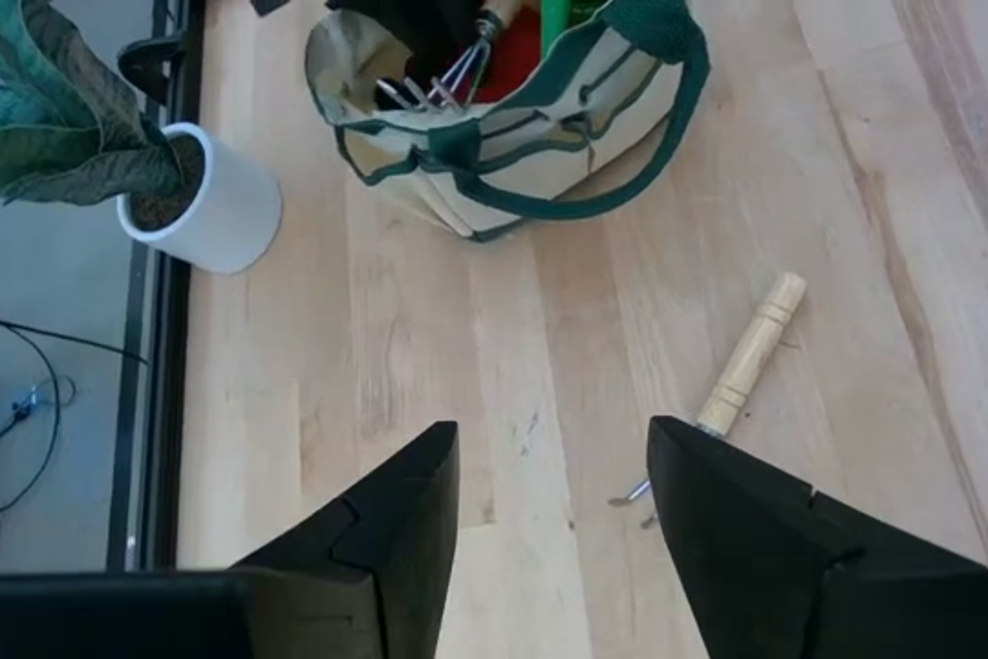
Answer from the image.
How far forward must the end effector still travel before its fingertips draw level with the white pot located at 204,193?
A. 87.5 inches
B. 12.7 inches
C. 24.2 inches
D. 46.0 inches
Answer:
B
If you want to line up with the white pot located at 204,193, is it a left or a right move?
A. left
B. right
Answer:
A
